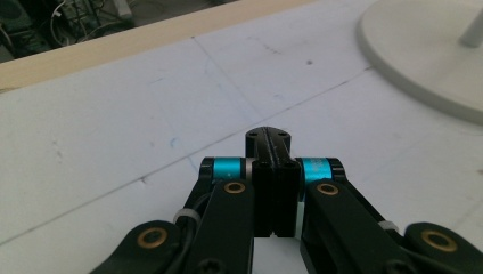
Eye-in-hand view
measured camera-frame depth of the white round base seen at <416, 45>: 24.3cm
